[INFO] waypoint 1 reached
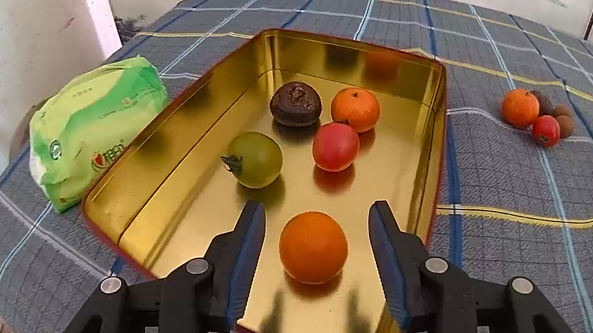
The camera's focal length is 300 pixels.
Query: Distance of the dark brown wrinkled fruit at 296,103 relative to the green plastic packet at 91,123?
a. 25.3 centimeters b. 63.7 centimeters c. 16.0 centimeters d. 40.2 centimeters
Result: c. 16.0 centimeters
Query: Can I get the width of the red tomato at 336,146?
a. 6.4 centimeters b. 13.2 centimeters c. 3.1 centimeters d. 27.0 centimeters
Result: c. 3.1 centimeters
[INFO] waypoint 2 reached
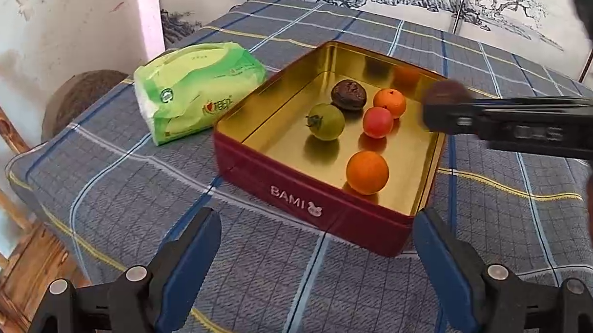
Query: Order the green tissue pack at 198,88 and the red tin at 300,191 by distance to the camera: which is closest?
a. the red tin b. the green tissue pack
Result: a. the red tin
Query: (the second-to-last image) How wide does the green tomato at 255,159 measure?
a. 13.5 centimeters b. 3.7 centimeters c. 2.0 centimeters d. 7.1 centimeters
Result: b. 3.7 centimeters
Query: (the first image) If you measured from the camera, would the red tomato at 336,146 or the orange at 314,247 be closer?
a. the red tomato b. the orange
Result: b. the orange
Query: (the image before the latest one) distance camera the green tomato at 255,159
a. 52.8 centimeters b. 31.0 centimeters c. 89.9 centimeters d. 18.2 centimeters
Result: d. 18.2 centimeters
